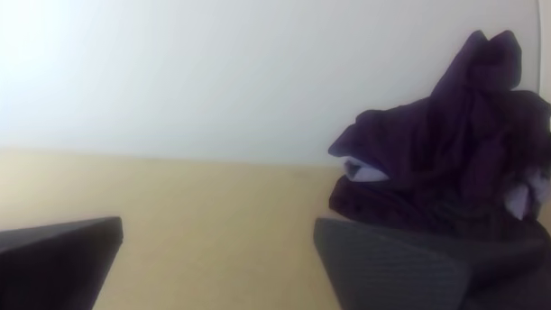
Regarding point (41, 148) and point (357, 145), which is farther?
point (41, 148)

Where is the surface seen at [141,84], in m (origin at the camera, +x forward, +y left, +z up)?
(0.707, 0.331, 0.178)

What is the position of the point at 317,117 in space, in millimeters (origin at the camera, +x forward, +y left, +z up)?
(666, -93, 80)

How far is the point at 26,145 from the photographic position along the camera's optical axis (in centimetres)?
85.8

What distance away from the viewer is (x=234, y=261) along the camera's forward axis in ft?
1.045

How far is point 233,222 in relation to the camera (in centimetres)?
39.7

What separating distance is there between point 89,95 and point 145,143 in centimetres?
22.6

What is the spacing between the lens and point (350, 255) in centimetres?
8.8

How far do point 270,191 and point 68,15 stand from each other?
0.758m

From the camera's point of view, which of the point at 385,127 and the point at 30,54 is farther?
the point at 30,54

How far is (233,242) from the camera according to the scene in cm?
35.4

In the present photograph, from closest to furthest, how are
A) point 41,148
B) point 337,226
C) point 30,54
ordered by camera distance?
point 337,226 < point 30,54 < point 41,148

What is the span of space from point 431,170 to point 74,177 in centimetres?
59.9

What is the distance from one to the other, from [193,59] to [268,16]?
19.9 centimetres

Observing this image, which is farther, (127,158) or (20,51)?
(20,51)

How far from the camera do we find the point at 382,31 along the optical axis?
0.584 metres

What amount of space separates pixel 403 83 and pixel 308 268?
468mm

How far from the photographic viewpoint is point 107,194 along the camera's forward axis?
45.9cm

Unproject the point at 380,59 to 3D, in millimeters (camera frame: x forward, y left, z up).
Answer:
(605, -225, 195)

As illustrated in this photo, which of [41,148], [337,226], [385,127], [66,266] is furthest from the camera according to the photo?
[41,148]

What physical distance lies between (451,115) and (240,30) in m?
0.499

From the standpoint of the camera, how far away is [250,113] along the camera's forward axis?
27.10 inches

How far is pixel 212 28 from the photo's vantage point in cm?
63.6
